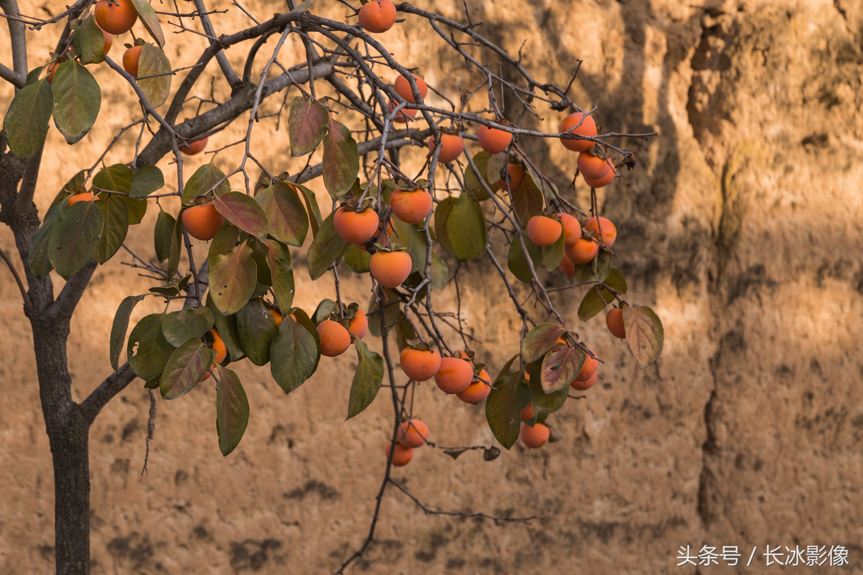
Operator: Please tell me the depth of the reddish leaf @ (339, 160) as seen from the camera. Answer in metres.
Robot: Approximately 1.29 m.
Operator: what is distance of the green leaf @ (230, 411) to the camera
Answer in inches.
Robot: The green leaf @ (230, 411) sits about 48 in away.
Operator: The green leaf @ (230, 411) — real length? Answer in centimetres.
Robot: around 10 cm
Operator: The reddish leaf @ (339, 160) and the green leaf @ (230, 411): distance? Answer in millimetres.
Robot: My estimate is 345 mm.
